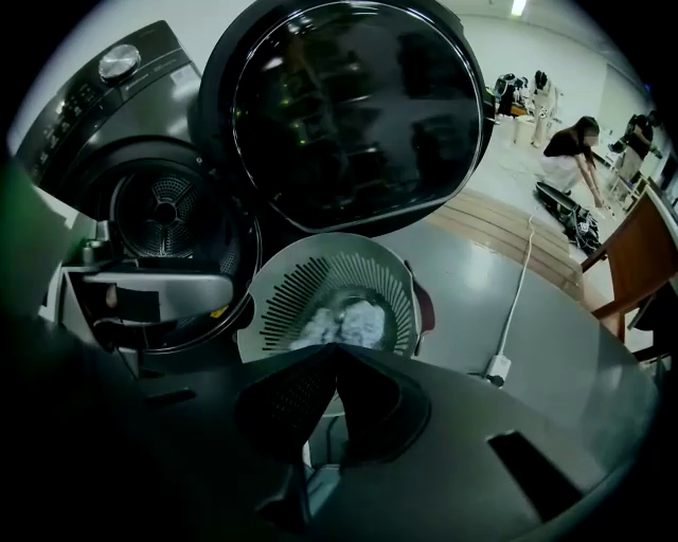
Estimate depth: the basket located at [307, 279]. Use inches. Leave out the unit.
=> 17.6
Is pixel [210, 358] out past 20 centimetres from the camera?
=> yes
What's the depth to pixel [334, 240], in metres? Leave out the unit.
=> 0.335
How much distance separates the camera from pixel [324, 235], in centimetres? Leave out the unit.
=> 32.6
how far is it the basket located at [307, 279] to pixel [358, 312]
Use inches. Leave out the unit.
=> 7.1
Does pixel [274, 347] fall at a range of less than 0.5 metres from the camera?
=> yes
